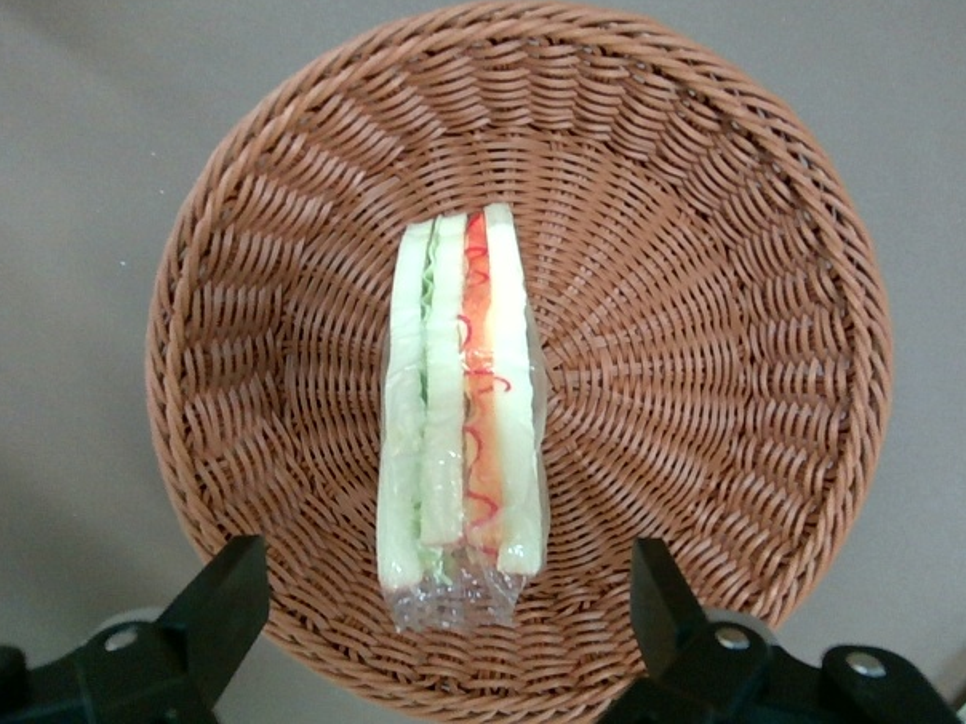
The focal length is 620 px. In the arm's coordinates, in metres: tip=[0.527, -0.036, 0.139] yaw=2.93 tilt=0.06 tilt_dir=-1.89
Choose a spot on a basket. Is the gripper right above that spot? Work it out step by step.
Basket: pixel (707, 291)
Going straight down, the gripper lands at: (457, 525)
Offset right in the picture ~ 0.107 m
Offset up in the picture ~ 0.064 m
Picture right, in the arm's axes = (cos(yaw), sin(yaw)) = (cos(2.93), sin(2.93)) = (-0.978, 0.210)
Picture up, in the arm's axes = (-sin(yaw), cos(yaw)) = (-0.210, -0.978)
Move = offset right * picture right + offset up * picture up = 0.107 * (-0.978, 0.210) + 0.064 * (-0.210, -0.978) = (-0.118, -0.040) m
New position = tip + move = (0.527, -0.036) + (-0.118, -0.040) = (0.409, -0.076) m
Length of the move = sqrt((-0.118)**2 + (-0.040)**2) = 0.125 m
Lined up (within 0.02 m)? 0.125 >= 0.02, so no
